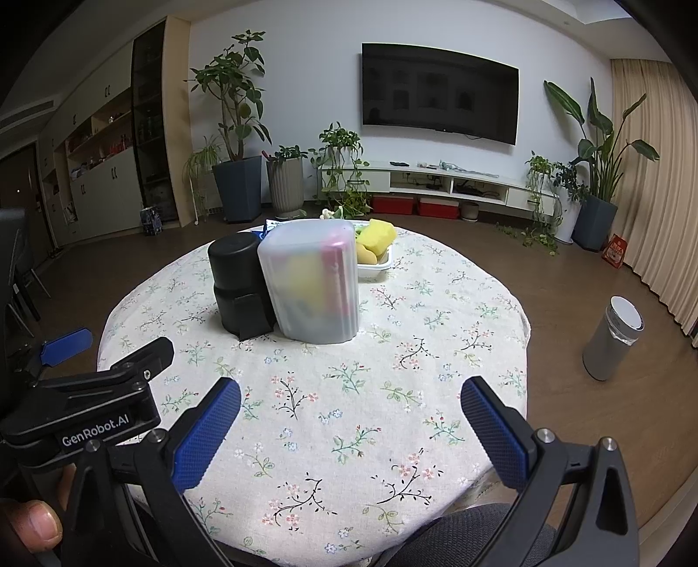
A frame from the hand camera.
> is pixel column 327, row 501 nearer to camera compared to pixel column 179, row 291
Reply YES or NO.
YES.
> From the camera, how far is pixel column 419, row 94?
1.608 m.
> Along the viewing direction, how far away is pixel column 244, row 504?
0.160 m.
